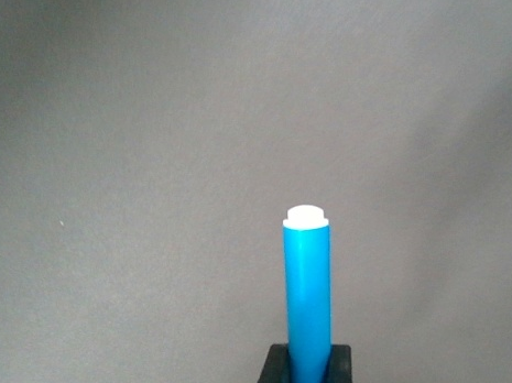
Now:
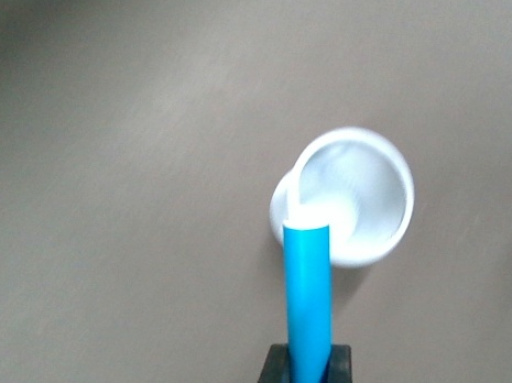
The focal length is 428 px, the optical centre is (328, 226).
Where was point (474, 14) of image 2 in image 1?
out of view
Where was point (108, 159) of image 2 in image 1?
out of view
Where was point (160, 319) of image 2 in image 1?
[479, 27]
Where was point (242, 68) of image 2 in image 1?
out of view
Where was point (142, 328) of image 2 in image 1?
[460, 37]
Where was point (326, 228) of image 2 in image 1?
moved
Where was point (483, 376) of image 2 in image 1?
out of view
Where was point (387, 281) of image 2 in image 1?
out of view
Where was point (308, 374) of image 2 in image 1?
moved
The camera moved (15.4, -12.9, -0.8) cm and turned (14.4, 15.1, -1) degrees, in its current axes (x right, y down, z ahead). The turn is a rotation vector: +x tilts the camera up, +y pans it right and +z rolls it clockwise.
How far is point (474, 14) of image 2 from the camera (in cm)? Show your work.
Same point in image 1: out of view, so can't triangulate
Depth ≈ 45.5 cm
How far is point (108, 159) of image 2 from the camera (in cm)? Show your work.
Same point in image 1: out of view, so can't triangulate
Depth ≈ 33.2 cm
